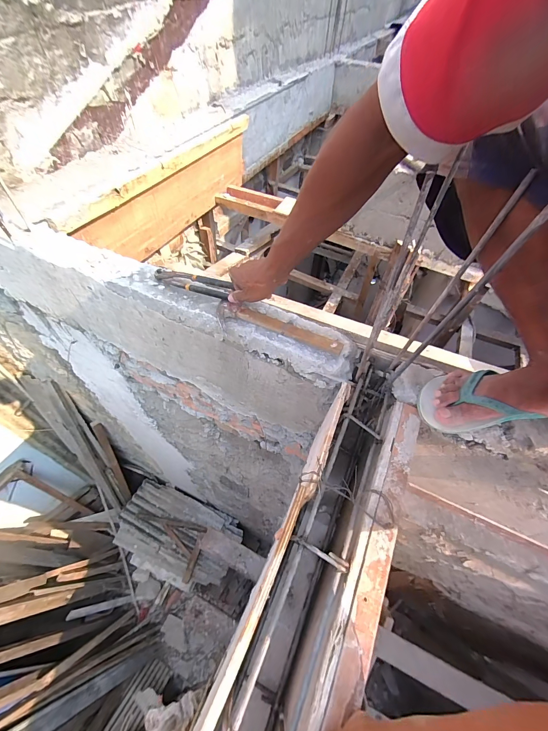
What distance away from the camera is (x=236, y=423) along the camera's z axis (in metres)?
1.06

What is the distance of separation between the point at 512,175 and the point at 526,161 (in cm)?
1.6

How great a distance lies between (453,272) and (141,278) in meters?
1.34

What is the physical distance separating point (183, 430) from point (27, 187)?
3.373 ft

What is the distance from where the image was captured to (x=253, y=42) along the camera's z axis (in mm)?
1814

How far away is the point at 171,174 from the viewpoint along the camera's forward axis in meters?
1.20

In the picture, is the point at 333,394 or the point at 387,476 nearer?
the point at 387,476

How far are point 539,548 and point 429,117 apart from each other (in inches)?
35.94

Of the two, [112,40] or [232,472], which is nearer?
[112,40]

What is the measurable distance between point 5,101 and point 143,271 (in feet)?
2.18

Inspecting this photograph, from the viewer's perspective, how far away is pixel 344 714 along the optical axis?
1.032 feet

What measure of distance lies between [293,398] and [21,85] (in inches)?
45.43

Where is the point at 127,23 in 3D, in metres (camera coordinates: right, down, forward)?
(-0.506, -1.183, 1.035)

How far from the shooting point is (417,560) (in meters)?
1.26

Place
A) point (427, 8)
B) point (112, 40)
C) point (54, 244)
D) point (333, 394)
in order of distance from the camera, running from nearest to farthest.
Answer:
point (427, 8)
point (333, 394)
point (54, 244)
point (112, 40)

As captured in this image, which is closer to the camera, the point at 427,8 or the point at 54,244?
the point at 427,8

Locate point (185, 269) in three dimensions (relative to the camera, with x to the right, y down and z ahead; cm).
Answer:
(-48.6, -52.5, 162.9)

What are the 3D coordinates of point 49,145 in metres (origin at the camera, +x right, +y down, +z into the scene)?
(-0.728, -0.711, 0.968)

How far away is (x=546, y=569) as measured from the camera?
2.924 feet

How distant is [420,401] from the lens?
52.8 centimetres

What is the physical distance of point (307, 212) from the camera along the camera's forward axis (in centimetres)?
38.5

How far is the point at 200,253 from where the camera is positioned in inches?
73.03

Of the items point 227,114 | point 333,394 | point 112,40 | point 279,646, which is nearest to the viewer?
point 279,646
